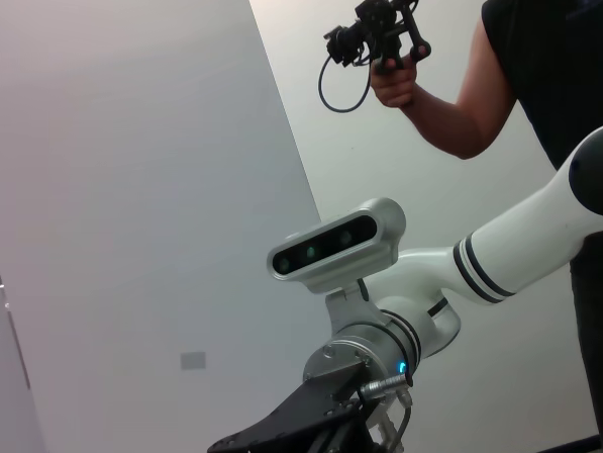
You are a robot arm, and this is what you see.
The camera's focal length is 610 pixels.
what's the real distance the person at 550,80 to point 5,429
~0.932 metres

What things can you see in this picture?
There is a white robot arm with a camera and a black attachment, a person holding a black handheld device with a cable, and a pale wall.

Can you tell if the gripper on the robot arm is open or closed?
No, it isn't clear

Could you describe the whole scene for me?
The view is tilted and shows a white robot arm reaching in from the right, with a silver multi-lens camera and a black attachment near its end. Behind it, someone in dark sleeveless clothing holds up a black device with a looping cable. The background is a plain, pale wall with a small grey rectangle low down on it.

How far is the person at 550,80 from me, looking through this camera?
~1.022 metres

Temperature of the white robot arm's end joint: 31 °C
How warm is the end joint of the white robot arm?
The end joint of the white robot arm is at 31 °C.

